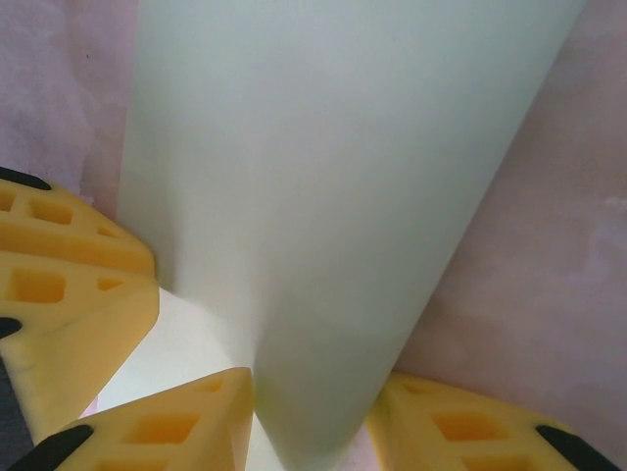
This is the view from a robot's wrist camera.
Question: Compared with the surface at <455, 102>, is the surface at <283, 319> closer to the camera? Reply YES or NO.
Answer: NO

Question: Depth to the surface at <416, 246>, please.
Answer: around 3.0 inches

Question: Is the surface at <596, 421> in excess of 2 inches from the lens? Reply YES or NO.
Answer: YES

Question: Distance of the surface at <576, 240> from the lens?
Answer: around 2.6 inches

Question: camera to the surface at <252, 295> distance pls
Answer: around 3.8 inches

